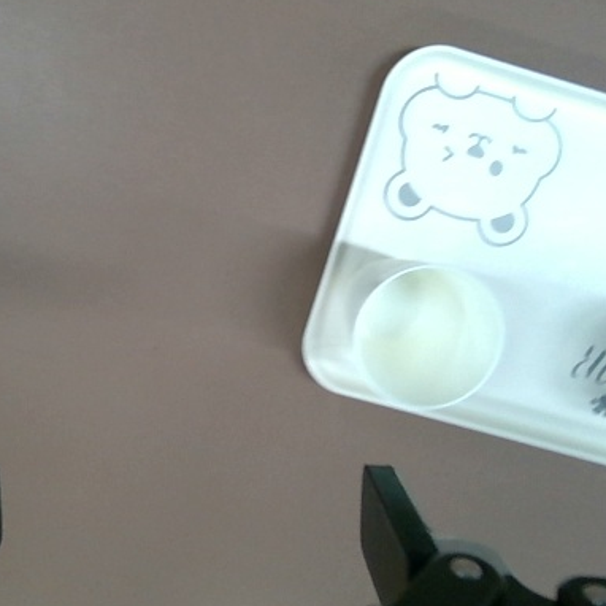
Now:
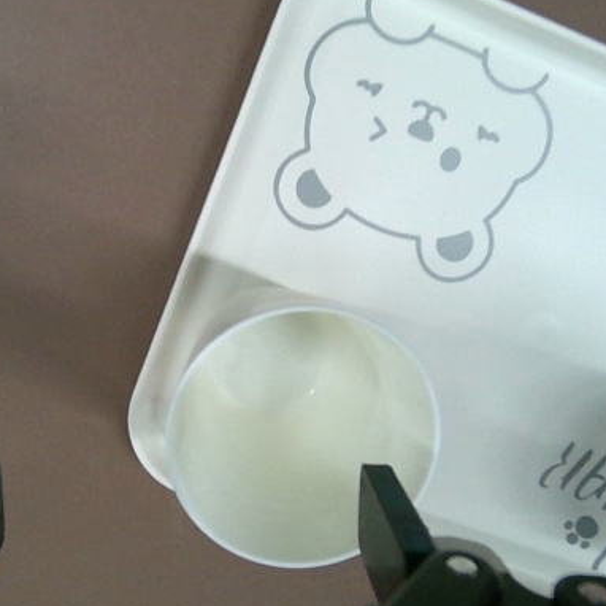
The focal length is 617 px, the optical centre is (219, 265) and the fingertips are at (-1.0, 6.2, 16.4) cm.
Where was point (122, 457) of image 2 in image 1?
[299, 375]
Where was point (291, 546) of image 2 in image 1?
[425, 401]
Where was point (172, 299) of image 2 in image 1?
[326, 271]
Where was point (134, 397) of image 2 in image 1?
[305, 335]
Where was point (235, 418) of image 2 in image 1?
[371, 343]
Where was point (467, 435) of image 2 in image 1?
[520, 344]
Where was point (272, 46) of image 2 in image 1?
[380, 111]
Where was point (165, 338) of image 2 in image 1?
[324, 297]
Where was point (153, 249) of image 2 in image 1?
[310, 241]
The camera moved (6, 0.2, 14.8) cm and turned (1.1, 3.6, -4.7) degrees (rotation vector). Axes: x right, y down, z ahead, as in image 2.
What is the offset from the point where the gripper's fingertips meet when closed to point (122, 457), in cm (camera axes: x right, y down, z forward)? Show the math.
Match in image 1: (299, 375)
Lens distortion: small
Without the rotation = (299, 375) rotated by (-1.1, -3.6, 4.7) degrees = (250, 391)
Parallax in x = 250 − 122 = 128 px
Pixels from centre = 250 − 219 = 31 px
Depth = (focal length × move right − pixels from centre × move ahead) / parallax = (617 × 6 − 31 × 14.8) / 128 = (3702 − 458.8) / 128 = 3243.2 / 128 = 25.3 cm
Right of the camera = (x − centre x) × depth / focal length = (122 − 219) × 25.3 / 617 = -4.0 cm
Down from the camera = (y − centre y) × depth / focal length = (457 − 265) × 25.3 / 617 = 7.9 cm
From the fingertips = (right, down, depth) − fingertips = (-4.0, 7.9, 25.3) − (-1.0, 6.2, 16.4) = (-3.0, 1.7, 8.9) cm
Is that point where the fingertips would close? no
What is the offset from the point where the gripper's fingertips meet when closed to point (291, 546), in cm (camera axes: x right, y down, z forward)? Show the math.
Match in image 1: (425, 401)
Lens distortion: small
Without the rotation = (425, 401) rotated by (-1.1, -3.6, 4.7) degrees = (372, 426)
Parallax in y = 426 − 546 = -120 px
Pixels from centre = 426 − 265 = 161 px
Depth = (focal length × move down − pixels from centre × move ahead) / parallax = (617 × 0.2 − 161 × 14.8) / (-120) = (123.4 − 2382.8) / (-120) = -2259.4 / (-120) = 18.8 cm
Right of the camera = (x − centre x) × depth / focal length = (291 − 219) × 18.8 / 617 = 2.2 cm
Down from the camera = (y − centre y) × depth / focal length = (546 − 265) × 18.8 / 617 = 8.6 cm
From the fingertips = (right, down, depth) − fingertips = (2.2, 8.6, 18.8) − (-1.0, 6.2, 16.4) = (3.2, 2.4, 2.4) cm
Is that point where the fingertips would close? no
